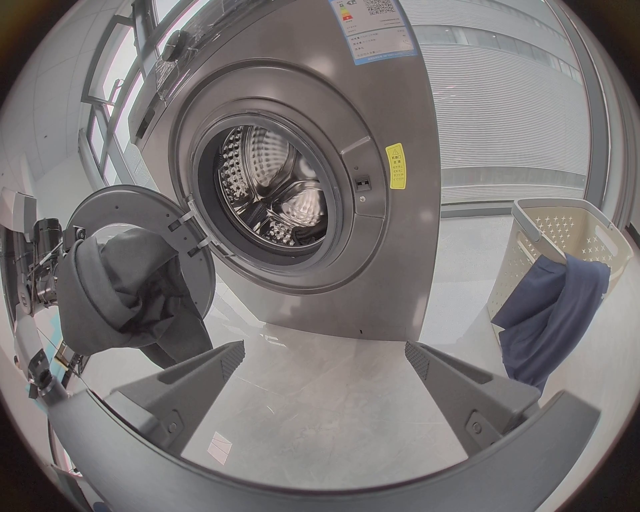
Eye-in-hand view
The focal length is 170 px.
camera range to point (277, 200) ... 0.622 metres
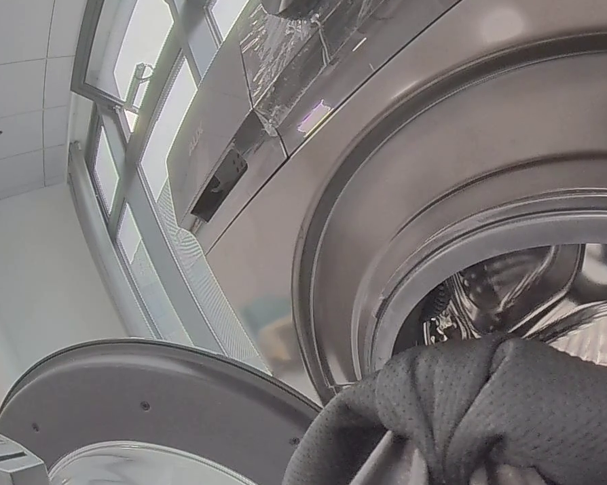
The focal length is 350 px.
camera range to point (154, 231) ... 2.715 metres
